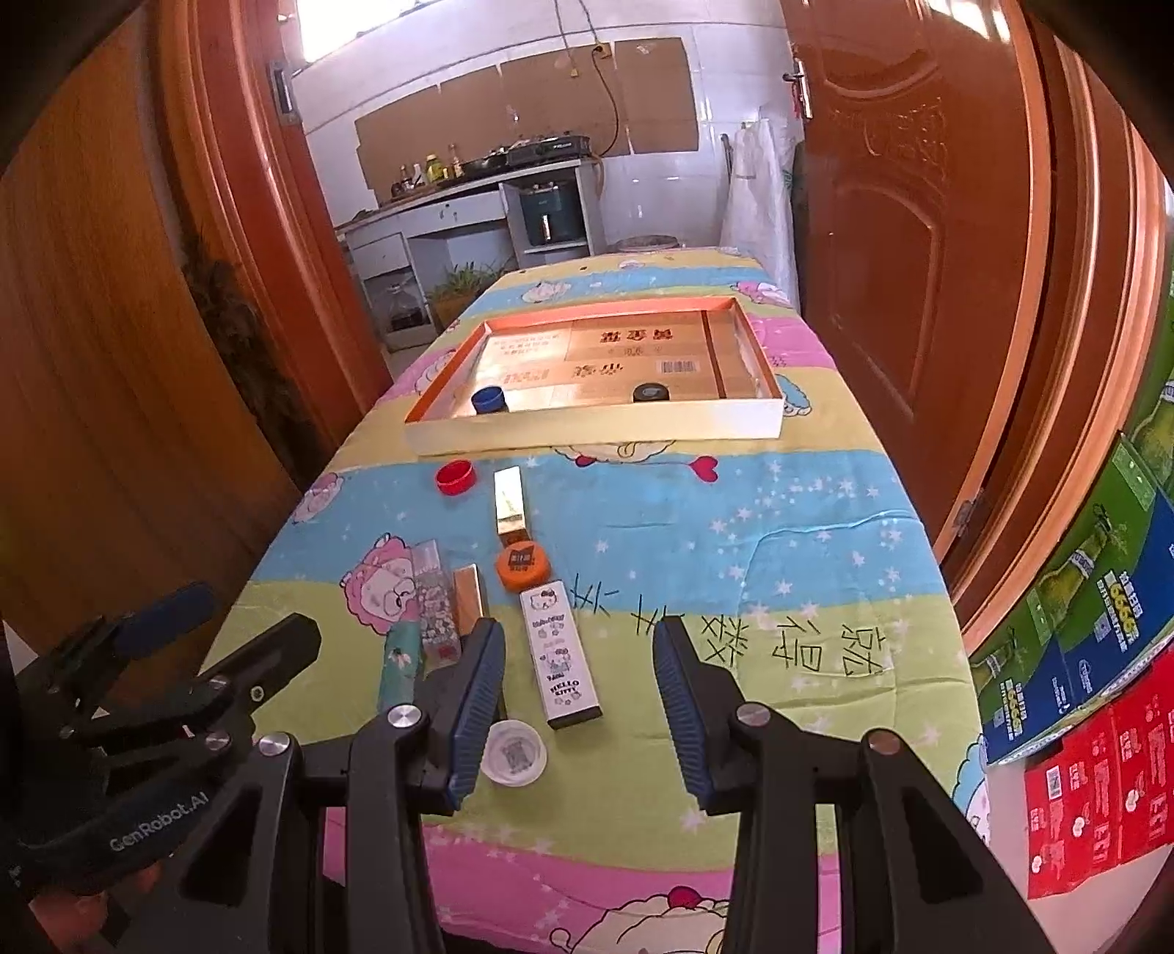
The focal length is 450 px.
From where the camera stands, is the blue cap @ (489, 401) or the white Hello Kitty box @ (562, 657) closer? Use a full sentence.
Weighing the blue cap @ (489, 401) against the white Hello Kitty box @ (562, 657) for camera distance, the nearer is the white Hello Kitty box.

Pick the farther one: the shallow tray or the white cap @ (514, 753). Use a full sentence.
Seen from the camera, of the shallow tray and the white cap @ (514, 753) the further one is the shallow tray.

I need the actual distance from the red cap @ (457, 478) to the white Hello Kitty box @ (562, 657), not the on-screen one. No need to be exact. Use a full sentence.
Between the red cap @ (457, 478) and the white Hello Kitty box @ (562, 657), the distance is 18 centimeters.

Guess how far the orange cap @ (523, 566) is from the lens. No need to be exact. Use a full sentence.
From where the picture was taken, the orange cap @ (523, 566) is about 25 centimeters away.

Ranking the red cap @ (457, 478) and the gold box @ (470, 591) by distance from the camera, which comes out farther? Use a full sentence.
Of the red cap @ (457, 478) and the gold box @ (470, 591), the one farther from the camera is the red cap.

